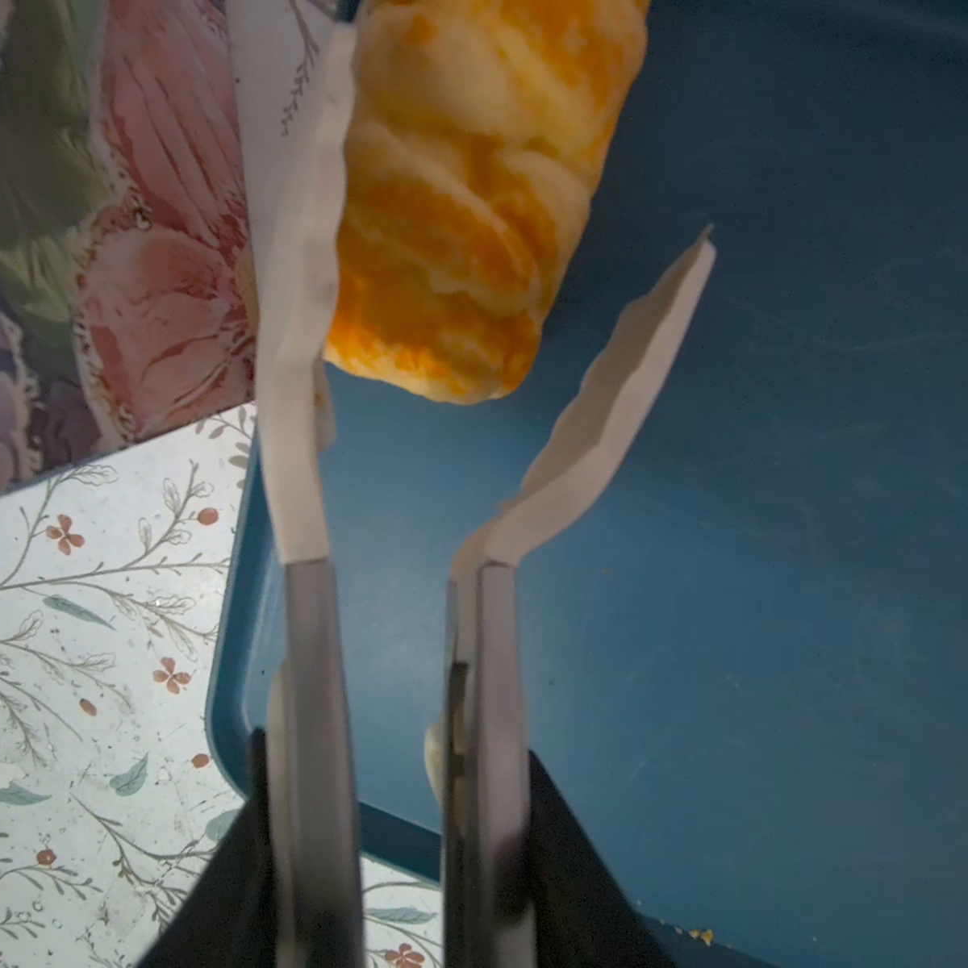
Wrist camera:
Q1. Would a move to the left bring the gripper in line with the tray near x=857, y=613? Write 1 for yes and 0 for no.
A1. 0

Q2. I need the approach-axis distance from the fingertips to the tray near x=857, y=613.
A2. About 5.7cm

